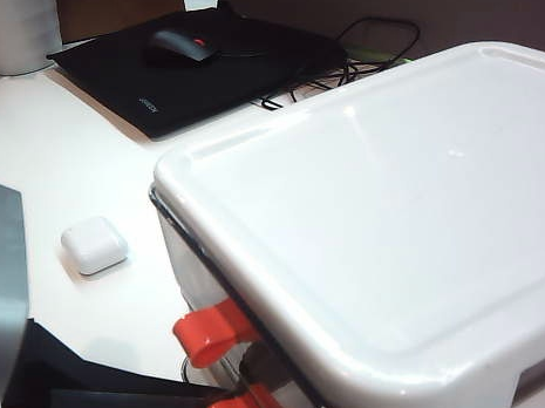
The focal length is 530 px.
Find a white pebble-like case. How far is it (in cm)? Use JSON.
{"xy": [96, 244], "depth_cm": 40.9}
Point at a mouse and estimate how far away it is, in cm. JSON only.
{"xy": [183, 47], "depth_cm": 68.6}
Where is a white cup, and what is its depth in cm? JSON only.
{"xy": [7, 14], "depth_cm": 78.7}
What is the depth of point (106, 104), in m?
0.673
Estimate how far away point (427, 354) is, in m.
0.110
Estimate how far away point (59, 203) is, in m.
0.510
